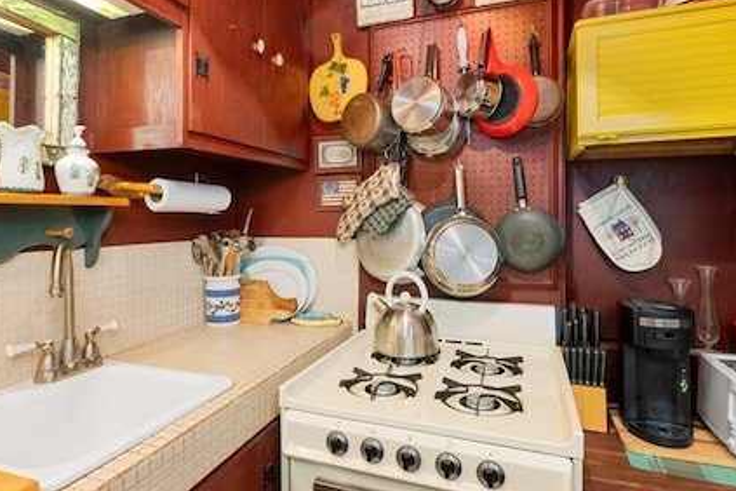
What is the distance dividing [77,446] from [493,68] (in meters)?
1.60

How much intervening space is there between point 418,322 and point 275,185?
867 mm

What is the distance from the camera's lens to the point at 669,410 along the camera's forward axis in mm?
1221

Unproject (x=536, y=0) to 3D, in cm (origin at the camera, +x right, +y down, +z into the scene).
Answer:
(57, -83, 154)

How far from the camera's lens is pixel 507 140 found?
160 cm

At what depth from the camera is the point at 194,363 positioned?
4.13 feet

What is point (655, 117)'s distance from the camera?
119 cm

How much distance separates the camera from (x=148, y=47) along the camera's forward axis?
1.17 m

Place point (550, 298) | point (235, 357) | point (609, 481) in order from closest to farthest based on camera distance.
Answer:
point (609, 481)
point (235, 357)
point (550, 298)

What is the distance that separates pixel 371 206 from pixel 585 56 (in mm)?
770

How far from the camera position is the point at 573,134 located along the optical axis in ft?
4.55

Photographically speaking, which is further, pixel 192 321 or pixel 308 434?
pixel 192 321

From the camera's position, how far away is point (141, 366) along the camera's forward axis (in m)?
1.21

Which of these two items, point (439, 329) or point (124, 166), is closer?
point (124, 166)

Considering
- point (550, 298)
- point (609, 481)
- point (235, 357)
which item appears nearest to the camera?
point (609, 481)

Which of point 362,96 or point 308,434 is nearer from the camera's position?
point 308,434

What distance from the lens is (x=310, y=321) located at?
173cm

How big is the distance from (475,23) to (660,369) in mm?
1233

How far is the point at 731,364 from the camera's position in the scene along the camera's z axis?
122 centimetres

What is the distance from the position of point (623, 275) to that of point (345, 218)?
955mm

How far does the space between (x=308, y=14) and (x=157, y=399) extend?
4.87ft

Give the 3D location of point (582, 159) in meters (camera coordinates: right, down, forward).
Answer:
(0.71, -0.29, 1.54)

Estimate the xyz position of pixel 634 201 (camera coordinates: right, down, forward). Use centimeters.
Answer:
(86, -15, 152)
